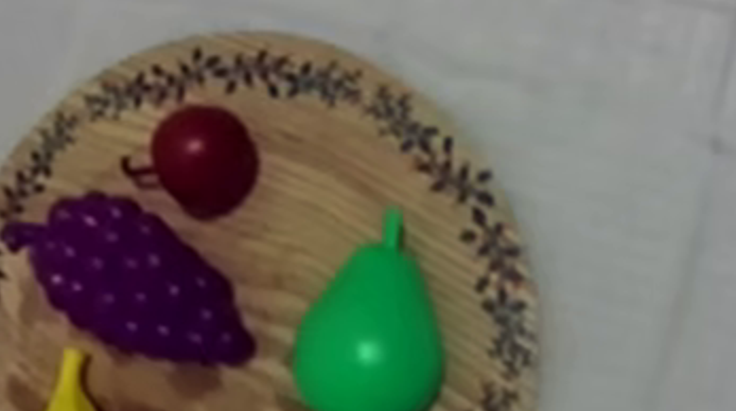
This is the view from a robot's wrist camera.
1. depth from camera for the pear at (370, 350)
331 millimeters.
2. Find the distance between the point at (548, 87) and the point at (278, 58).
139 millimeters.
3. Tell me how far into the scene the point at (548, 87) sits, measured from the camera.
407 millimeters.
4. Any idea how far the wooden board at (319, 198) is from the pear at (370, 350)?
106 millimeters.
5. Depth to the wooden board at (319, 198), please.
412 millimeters.
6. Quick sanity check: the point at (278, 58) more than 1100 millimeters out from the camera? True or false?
False.
